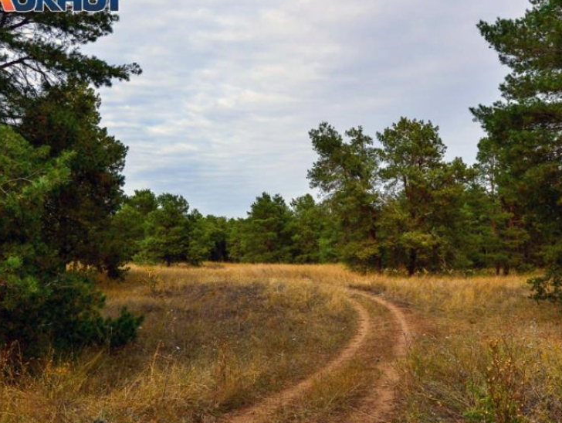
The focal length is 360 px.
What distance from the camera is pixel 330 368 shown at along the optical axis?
7.16 m

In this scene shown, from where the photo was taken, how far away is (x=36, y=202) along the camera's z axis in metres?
5.34

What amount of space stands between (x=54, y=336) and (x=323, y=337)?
604cm

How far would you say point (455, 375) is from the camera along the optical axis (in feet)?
18.3

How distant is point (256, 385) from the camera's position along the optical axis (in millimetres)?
6021

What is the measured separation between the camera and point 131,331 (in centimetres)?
800

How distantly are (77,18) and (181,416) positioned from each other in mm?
8697

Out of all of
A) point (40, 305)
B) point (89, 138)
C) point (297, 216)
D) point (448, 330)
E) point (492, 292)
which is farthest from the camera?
point (297, 216)

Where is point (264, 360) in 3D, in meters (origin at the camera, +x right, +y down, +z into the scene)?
(-0.33, 3.00, 7.24)

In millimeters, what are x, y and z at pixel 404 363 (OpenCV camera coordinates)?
(2307, 2822, 6625)

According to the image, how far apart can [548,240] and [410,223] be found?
13.6 metres

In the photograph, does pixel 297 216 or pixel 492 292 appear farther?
pixel 297 216

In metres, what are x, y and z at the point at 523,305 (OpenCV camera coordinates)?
(8.45, 3.28, 12.33)

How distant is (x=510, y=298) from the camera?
44.7 ft

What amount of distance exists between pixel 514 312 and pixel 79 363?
490 inches

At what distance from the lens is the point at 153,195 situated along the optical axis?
4686 cm

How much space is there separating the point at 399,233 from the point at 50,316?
843 inches

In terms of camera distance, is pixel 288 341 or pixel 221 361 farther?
pixel 288 341

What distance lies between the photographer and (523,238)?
26.9 m

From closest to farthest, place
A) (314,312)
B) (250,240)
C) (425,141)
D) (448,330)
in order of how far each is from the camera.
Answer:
(448,330) → (314,312) → (425,141) → (250,240)

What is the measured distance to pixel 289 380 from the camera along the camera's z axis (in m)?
6.46

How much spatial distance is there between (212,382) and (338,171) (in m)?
21.3

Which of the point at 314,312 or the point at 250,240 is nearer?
the point at 314,312
